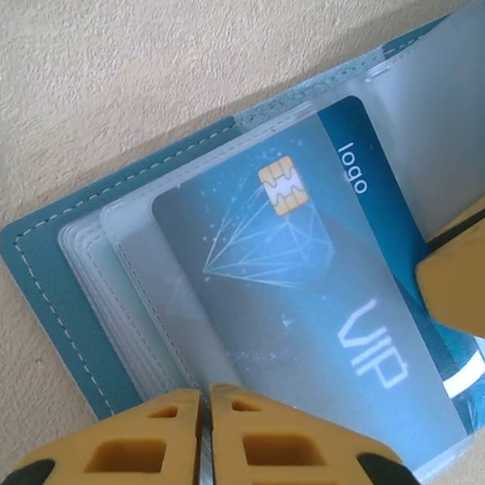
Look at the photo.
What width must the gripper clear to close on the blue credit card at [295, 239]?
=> 4.8cm
